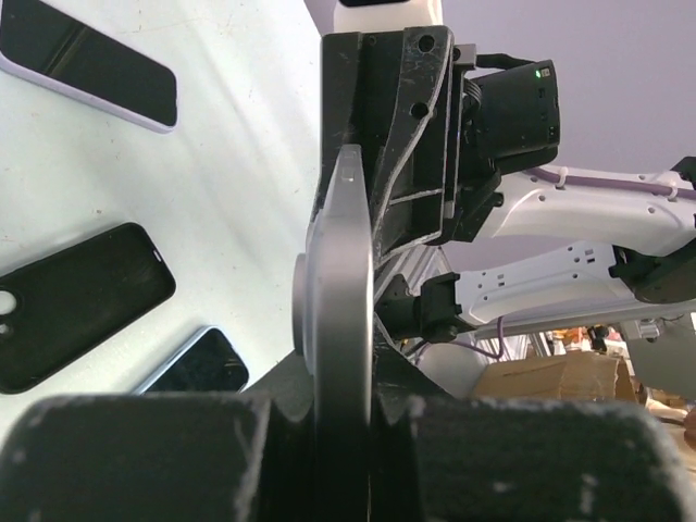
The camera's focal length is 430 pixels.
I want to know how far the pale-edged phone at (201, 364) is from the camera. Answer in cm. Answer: About 39.3 centimetres from the camera.
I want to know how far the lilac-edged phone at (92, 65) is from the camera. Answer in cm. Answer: About 37.5 centimetres from the camera.
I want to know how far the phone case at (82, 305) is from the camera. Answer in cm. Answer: About 32.7 centimetres from the camera.
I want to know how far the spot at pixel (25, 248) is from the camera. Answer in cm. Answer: About 31.1 centimetres from the camera.
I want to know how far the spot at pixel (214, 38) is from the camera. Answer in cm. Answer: About 51.7 centimetres from the camera.
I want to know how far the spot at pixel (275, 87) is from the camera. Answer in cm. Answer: About 59.4 centimetres from the camera.
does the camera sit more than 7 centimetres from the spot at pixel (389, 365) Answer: yes
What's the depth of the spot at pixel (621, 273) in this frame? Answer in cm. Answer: 42.8 centimetres, roughly.
